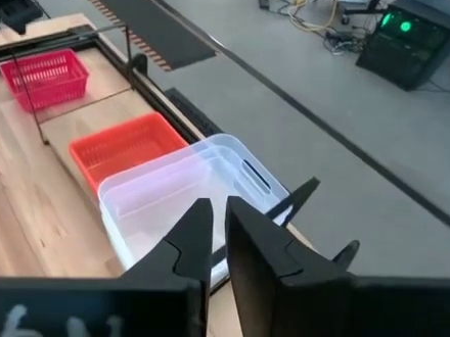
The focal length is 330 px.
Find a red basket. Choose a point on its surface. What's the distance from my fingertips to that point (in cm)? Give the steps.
Where the fingertips would meet: at (218, 211), depth: about 10.9 cm
Red basket: at (55, 73), depth: about 75.0 cm
Forward = object depth - fingertip depth = 75.0 - 10.9 = 64.1 cm
Right of the fingertips: about -30.8 cm
Down from the fingertips: about -20.6 cm
Distance = sqrt(forward^2 + right^2 + down^2) = sqrt(64.1^2 + (-30.8)^2 + (-20.6)^2) = 74.0 cm
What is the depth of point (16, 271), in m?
0.461
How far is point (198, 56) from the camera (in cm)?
242.1
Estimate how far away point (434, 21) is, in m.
2.176
